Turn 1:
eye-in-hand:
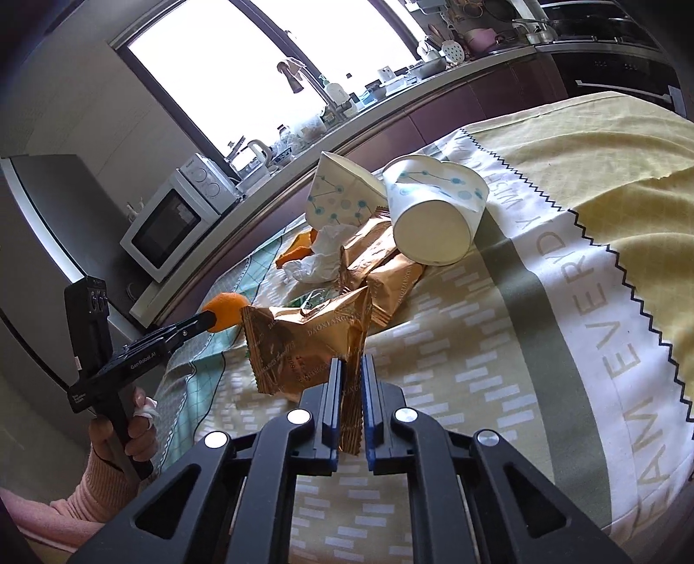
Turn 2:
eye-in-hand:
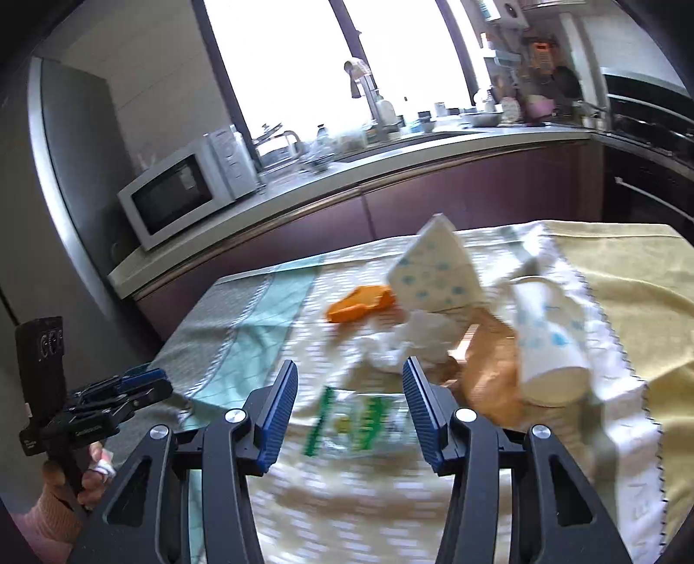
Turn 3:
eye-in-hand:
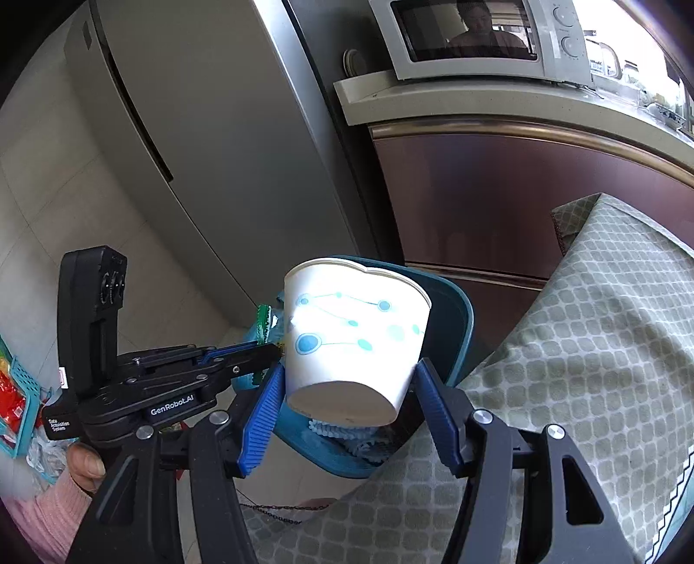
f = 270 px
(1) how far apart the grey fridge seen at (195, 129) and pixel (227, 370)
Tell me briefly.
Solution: Approximately 0.515 metres.
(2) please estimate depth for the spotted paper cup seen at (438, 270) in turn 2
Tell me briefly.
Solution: 0.229 metres, roughly.
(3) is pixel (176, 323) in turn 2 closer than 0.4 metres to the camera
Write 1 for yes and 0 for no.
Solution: 0
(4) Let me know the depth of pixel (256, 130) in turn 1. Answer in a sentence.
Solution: The camera is 1.081 metres from pixel (256, 130) in turn 1.
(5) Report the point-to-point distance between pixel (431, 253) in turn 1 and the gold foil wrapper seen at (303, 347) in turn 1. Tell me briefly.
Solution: 0.103 metres
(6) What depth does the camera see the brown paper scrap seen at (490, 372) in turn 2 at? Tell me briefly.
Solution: 0.165 metres or so.
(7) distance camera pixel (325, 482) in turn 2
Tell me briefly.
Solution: Depth: 0.155 metres.
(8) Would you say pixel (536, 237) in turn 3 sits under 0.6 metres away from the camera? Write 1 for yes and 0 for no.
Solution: 1
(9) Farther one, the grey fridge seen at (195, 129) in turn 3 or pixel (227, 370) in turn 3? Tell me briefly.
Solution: The grey fridge seen at (195, 129) in turn 3.
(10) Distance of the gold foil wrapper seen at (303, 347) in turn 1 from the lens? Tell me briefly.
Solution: 0.145 metres.
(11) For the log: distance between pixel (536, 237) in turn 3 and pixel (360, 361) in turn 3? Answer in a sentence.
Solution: They're about 0.463 metres apart.
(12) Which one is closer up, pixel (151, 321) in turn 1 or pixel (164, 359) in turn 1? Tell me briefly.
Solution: Pixel (164, 359) in turn 1, I think.
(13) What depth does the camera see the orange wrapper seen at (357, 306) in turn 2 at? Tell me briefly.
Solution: 0.283 metres.
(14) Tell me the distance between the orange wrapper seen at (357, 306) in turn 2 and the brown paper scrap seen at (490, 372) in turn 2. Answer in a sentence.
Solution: It comes to 0.156 metres.
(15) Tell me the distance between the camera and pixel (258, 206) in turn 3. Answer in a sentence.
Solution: Its depth is about 0.517 metres.
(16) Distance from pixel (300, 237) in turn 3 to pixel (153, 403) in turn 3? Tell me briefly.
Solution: Looks like 0.484 metres.
